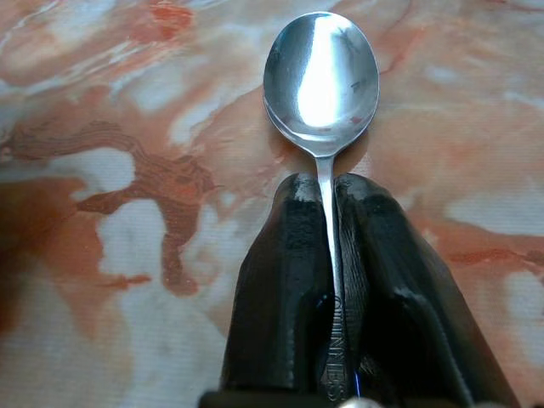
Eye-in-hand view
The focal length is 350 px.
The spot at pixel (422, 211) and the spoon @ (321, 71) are 6 cm apart.
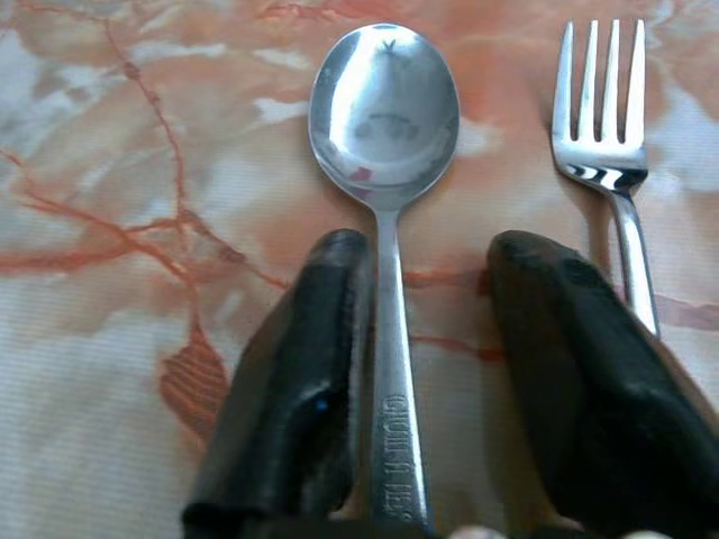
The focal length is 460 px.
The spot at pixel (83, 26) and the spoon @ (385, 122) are 13 cm apart.
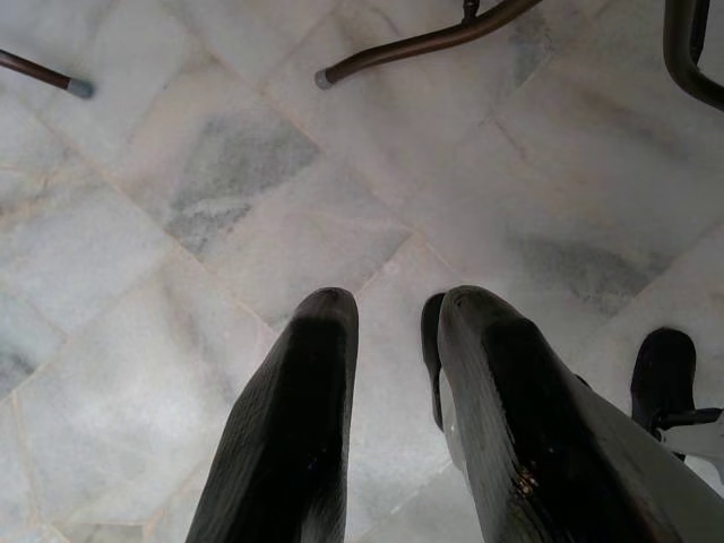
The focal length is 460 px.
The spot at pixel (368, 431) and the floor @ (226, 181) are 41 cm apart.
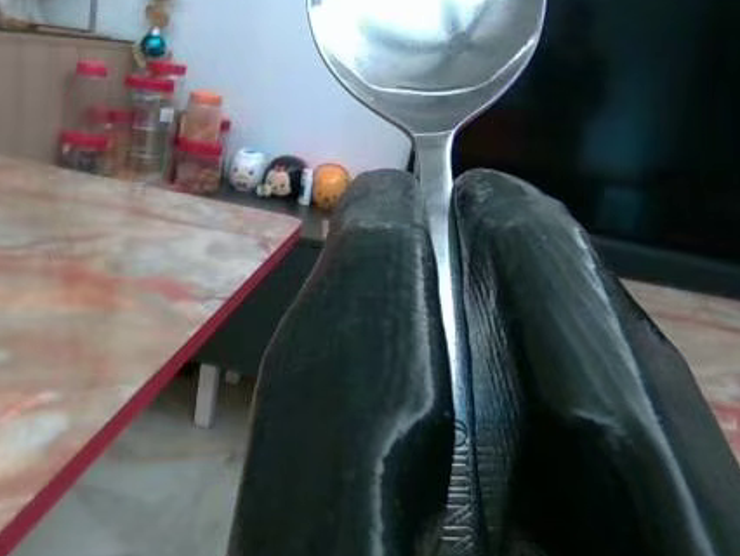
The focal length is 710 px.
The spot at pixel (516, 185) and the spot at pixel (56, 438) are 33 cm apart.
